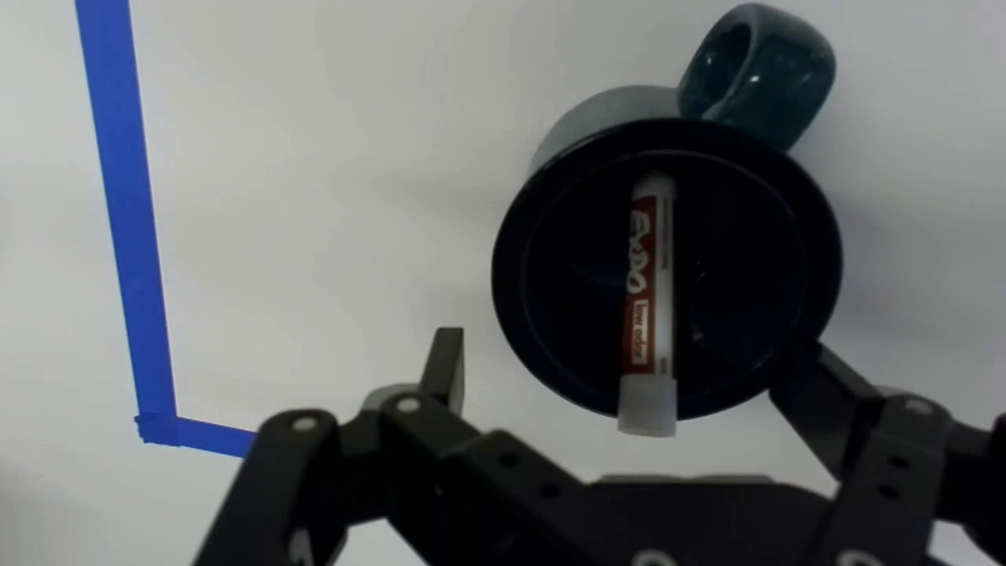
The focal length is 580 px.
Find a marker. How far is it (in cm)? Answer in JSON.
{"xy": [651, 291], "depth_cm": 18.8}
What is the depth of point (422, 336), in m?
0.30
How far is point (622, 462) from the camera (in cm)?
32.9
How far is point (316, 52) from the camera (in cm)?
24.2
